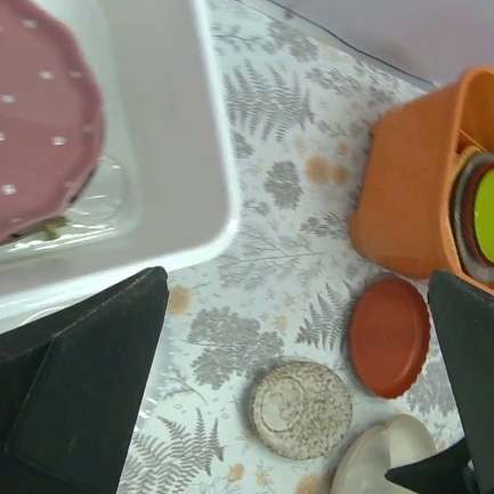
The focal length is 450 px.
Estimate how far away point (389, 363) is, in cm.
66.5
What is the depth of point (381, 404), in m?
0.653
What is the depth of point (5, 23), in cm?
32.7
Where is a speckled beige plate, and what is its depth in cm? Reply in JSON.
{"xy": [301, 405], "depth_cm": 55.6}
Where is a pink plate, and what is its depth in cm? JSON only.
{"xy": [25, 126], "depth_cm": 33.3}
